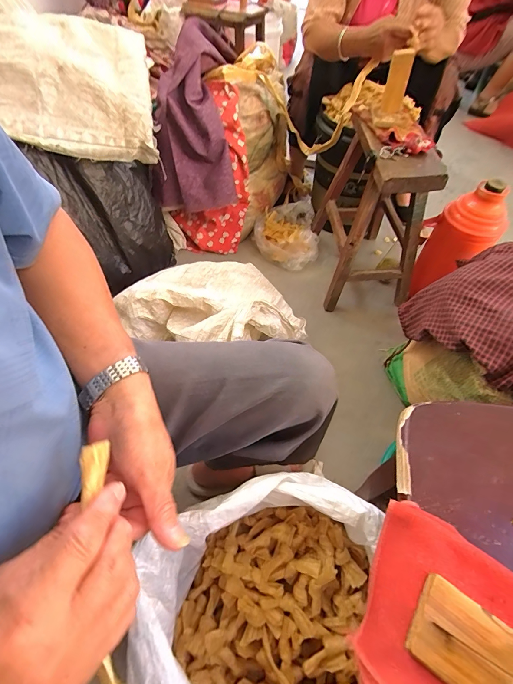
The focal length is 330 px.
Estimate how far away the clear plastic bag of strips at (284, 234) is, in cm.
118.1
